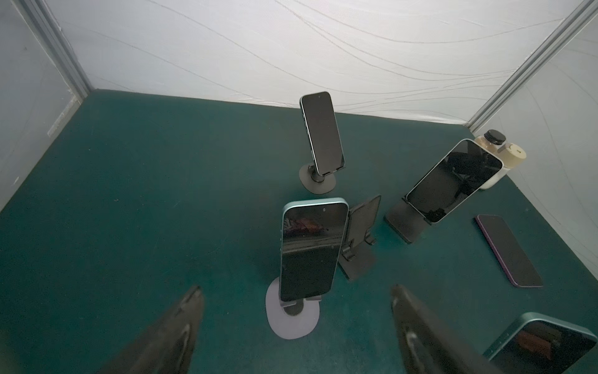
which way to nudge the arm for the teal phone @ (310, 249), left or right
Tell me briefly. Right, judging by the image.
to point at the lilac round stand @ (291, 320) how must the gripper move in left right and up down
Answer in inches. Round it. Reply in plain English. 0 inches to the left and 9 inches down to line up with the lilac round stand @ (291, 320).
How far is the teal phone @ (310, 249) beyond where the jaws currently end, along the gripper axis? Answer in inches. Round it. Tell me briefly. The teal phone @ (310, 249): 5 inches.
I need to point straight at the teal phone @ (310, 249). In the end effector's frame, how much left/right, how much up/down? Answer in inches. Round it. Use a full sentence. The gripper should go 1 inch to the right and 3 inches down.
